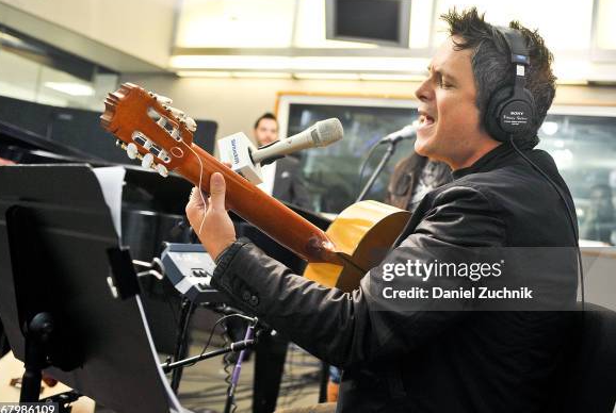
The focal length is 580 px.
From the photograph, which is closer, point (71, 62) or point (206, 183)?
point (206, 183)

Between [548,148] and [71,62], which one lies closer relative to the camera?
[548,148]

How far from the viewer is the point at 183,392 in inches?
128

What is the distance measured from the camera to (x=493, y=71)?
114cm

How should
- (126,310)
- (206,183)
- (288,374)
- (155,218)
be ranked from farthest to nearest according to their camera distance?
(288,374) → (155,218) → (206,183) → (126,310)

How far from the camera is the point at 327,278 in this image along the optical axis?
139cm

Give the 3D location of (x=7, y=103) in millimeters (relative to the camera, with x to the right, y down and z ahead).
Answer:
(-2673, -916, 5198)

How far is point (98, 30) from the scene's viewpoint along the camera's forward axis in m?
5.70

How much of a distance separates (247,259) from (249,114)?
533 centimetres

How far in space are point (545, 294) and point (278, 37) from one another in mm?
5447

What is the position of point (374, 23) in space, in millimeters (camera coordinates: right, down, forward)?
(570, -1563, 4972)

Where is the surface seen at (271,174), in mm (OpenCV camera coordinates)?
(-233, -206, 3691)

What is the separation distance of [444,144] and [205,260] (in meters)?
0.65

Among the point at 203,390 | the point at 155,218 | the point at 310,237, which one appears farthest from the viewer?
the point at 203,390

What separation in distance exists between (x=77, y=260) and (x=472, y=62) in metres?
0.82

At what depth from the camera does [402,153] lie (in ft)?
17.3

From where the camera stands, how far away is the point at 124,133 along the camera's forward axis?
3.71 feet

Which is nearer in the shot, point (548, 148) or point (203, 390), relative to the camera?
point (203, 390)

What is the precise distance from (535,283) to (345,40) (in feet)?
14.5

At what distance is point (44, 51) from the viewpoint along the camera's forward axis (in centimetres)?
587

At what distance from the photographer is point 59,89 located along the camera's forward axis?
6060mm

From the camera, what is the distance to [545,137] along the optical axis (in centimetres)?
486

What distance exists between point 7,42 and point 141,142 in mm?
5128
